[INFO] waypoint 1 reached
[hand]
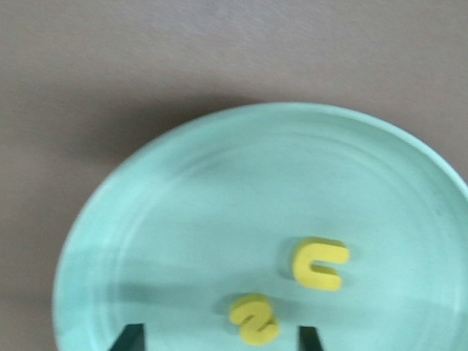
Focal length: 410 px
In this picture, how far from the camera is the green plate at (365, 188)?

about 182 mm

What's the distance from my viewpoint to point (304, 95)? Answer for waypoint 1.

about 178 mm

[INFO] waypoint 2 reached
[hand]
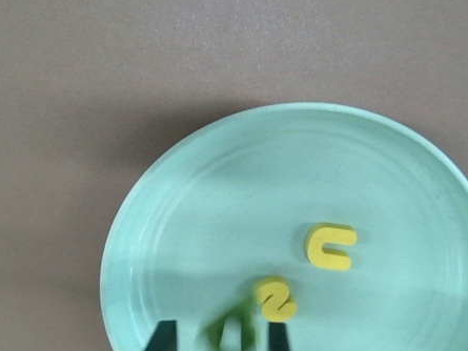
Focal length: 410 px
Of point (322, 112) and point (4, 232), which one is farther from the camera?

point (4, 232)

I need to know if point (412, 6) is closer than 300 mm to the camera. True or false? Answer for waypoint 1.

true

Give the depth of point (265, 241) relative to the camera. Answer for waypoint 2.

about 215 mm

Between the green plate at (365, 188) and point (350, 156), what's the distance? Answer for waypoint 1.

about 18 mm

